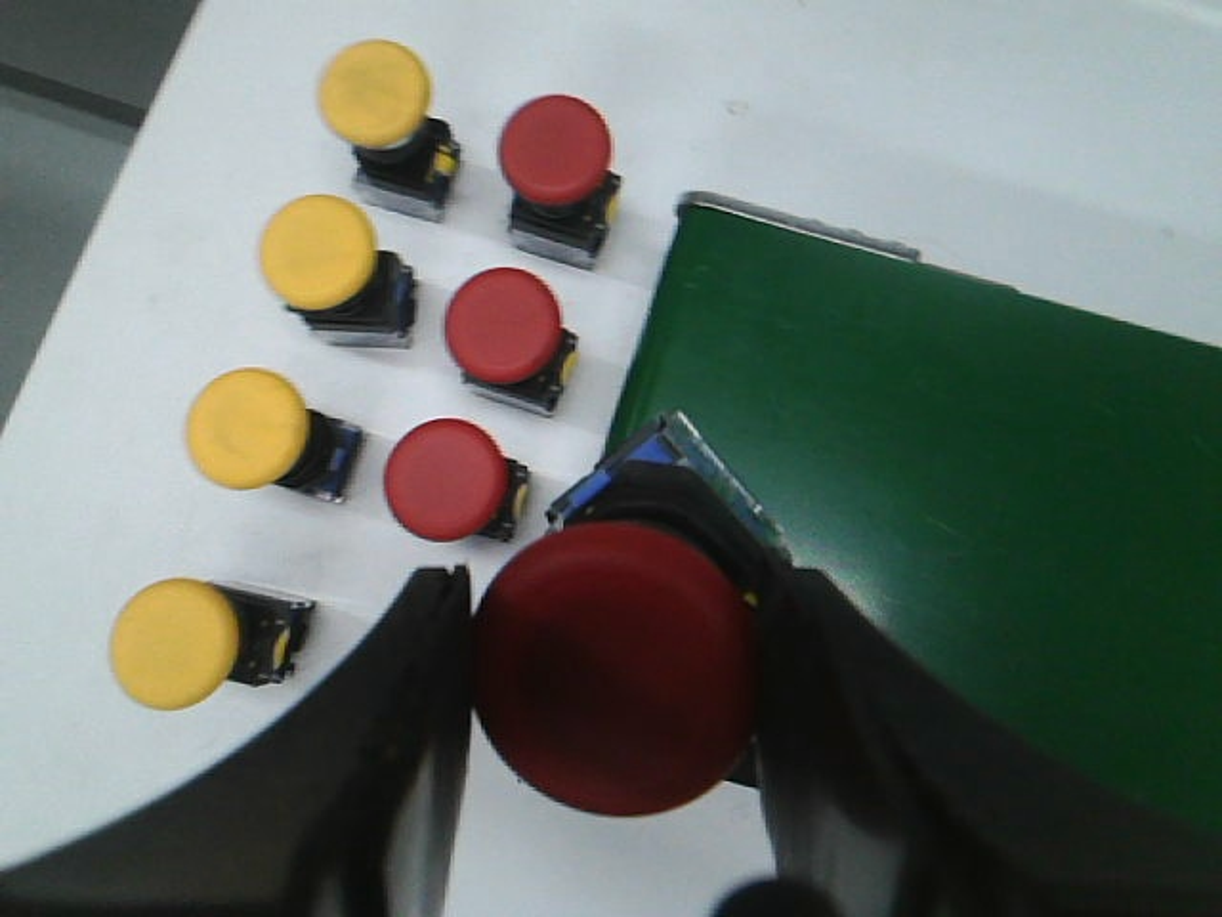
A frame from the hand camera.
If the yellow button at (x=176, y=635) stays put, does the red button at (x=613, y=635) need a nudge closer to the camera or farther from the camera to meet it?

farther

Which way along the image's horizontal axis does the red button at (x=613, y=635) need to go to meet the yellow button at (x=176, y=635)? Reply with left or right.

left

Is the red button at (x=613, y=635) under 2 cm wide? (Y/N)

N

